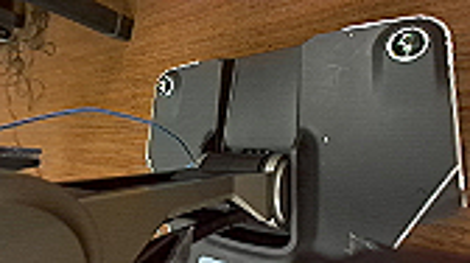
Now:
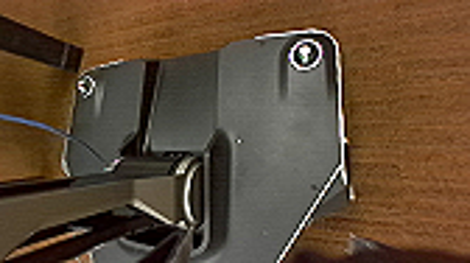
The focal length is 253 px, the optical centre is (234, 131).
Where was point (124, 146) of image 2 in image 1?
[205, 143]
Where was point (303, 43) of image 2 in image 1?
[404, 31]
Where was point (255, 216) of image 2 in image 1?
[349, 220]
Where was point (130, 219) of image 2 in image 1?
[226, 214]
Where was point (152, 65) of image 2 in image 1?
[228, 63]
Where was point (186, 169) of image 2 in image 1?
[275, 166]
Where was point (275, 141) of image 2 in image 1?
[370, 139]
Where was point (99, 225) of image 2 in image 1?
[202, 218]
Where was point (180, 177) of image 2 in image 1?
[271, 175]
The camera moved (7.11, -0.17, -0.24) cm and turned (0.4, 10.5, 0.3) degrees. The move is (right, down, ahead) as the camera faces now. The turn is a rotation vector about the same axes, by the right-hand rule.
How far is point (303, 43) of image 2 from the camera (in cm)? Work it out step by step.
Match in image 1: (404, 31)
Lens distortion: small
Without the rotation = (404, 31) rotated by (-0.4, -10.5, -0.3) degrees = (343, 42)
Parallax in x = 343 − 303 = 40 px
Pixels from centre = 343 − 234 = 109 px
Depth = (focal length × move right − pixels from centre × move ahead) ÷ parallax = (253 × 7.11 − 109 × (-0.24)) ÷ 40 = (1798.83 − (-26.16)) ÷ 40 = 1824.99 ÷ 40 = 45.6 cm
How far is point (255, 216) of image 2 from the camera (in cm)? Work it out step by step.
Match in image 1: (349, 220)
Lens distortion: small
Without the rotation = (349, 220) rotated by (-0.4, -10.5, -0.3) degrees = (297, 216)
Parallax in x = 297 − 255 = 42 px
Pixels from centre = 297 − 234 = 63 px
Depth = (focal length × move right − pixels from centre × move ahead) ÷ parallax = (253 × 7.11 − 63 × (-0.24)) ÷ 42 = (1798.83 − (-15.12)) ÷ 42 = 1813.95 ÷ 42 = 43.2 cm
